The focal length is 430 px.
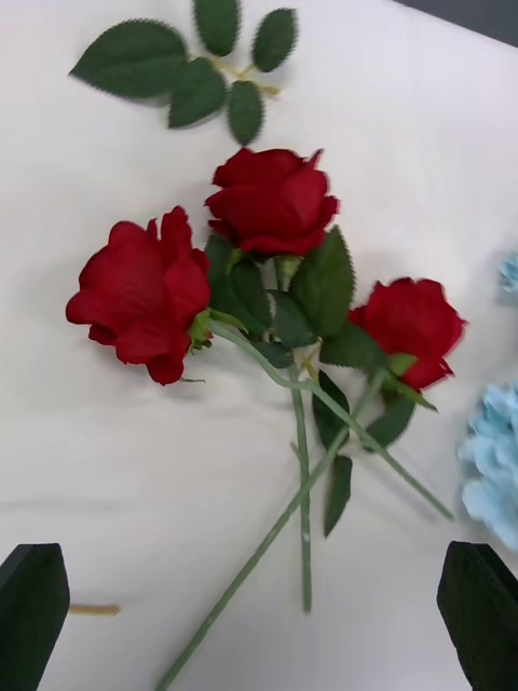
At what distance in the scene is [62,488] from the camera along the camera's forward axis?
240 mm

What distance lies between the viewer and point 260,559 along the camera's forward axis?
285 millimetres

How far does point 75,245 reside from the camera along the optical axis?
0.253m

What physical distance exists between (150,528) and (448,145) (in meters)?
0.413

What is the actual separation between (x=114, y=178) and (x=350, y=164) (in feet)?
0.620

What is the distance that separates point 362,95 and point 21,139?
0.884 ft

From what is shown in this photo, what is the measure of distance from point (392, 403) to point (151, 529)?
19.4 cm

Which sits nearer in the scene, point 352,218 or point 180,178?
point 180,178

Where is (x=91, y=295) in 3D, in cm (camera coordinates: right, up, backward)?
(-7.9, 2.4, -20.2)

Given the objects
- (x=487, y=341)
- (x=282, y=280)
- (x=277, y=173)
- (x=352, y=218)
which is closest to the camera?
(x=277, y=173)

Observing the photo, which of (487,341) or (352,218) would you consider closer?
(352,218)

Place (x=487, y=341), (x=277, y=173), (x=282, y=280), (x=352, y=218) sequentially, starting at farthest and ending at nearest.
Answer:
(x=487, y=341) → (x=352, y=218) → (x=282, y=280) → (x=277, y=173)

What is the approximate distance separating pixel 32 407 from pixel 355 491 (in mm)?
231

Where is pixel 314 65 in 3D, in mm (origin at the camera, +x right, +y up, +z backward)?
(47, 226, -338)

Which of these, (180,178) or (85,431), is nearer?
(85,431)

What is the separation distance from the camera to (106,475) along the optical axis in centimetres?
25.0

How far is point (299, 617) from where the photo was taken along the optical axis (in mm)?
293

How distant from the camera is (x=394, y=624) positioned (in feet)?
1.069

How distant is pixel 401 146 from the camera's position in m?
0.371

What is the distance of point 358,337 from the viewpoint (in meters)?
0.268

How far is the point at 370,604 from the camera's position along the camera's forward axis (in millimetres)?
318

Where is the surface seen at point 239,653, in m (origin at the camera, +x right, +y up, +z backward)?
(-0.011, -0.201, -0.273)

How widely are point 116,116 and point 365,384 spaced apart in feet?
0.845
